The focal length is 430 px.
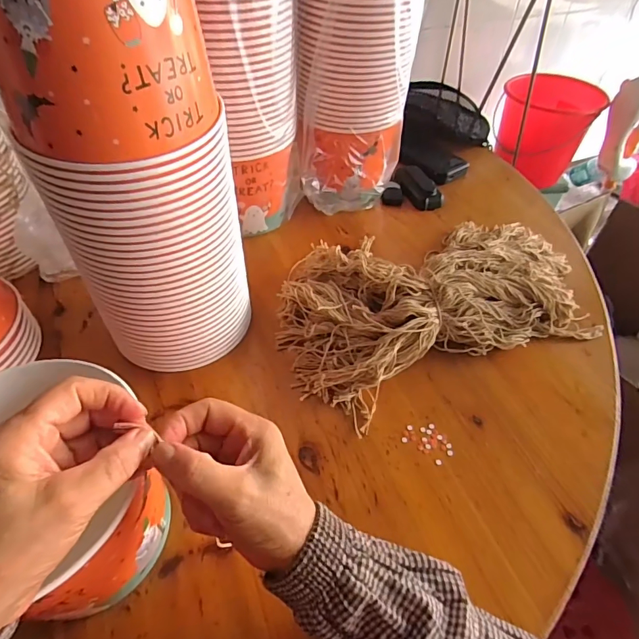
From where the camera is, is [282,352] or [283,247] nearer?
[282,352]

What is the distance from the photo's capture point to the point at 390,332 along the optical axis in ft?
1.53

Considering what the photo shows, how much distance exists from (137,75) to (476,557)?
17.58 inches

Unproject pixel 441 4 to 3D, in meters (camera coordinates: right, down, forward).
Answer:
(0.364, -0.942, 1.272)

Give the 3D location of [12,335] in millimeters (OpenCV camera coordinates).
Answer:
(-331, 17, 459)

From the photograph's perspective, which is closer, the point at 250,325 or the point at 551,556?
the point at 551,556

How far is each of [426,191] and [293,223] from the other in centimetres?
22.5

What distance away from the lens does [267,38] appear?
44.8cm

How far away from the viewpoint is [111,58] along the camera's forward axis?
25.8 cm

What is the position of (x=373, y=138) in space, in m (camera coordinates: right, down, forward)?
(0.077, -0.258, 0.606)

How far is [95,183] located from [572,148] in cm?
152.2

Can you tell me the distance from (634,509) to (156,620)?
2.001 ft

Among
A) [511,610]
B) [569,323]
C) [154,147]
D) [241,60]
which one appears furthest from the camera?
[569,323]

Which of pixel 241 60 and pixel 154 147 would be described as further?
pixel 241 60

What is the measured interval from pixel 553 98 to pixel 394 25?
3.716ft

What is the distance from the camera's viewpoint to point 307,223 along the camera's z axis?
668mm

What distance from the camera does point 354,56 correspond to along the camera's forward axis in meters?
0.52

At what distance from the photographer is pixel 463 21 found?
50.63 inches

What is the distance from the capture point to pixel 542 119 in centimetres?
138.8

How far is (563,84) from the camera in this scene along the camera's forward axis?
1327mm

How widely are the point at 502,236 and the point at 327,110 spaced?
11.57 inches

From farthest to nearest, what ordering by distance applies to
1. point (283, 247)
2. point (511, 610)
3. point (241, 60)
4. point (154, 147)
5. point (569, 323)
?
1. point (283, 247)
2. point (569, 323)
3. point (241, 60)
4. point (511, 610)
5. point (154, 147)

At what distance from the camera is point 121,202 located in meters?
0.36
